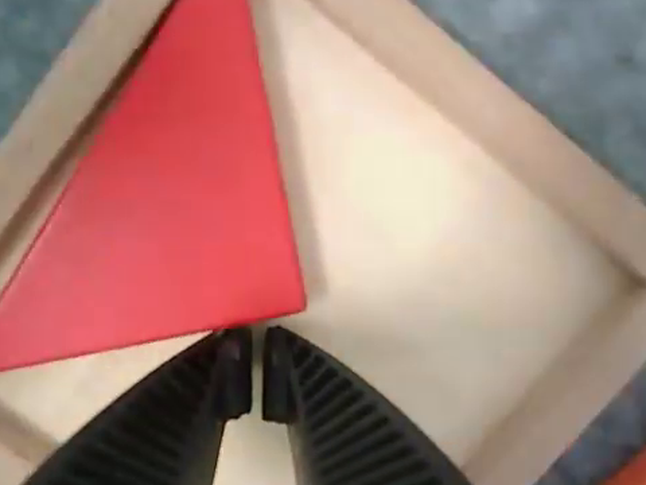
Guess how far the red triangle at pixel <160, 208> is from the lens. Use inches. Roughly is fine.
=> 4in.
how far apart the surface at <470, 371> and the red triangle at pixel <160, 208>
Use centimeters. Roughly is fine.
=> 7cm.
